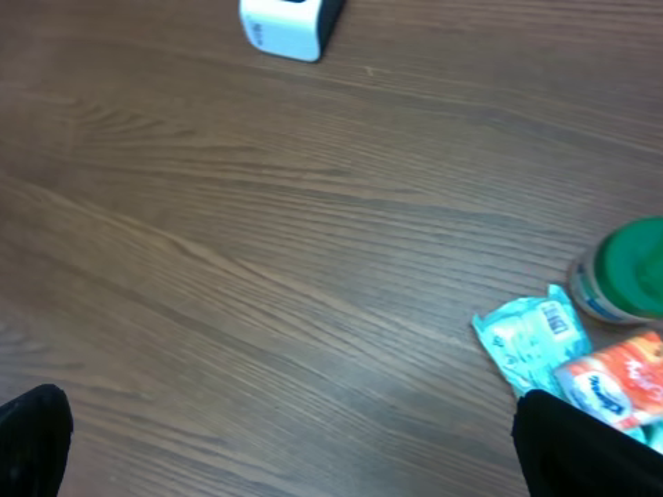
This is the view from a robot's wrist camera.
The separation between the fingertips and the packet seen at x=627, y=384 measures 0.31 m.
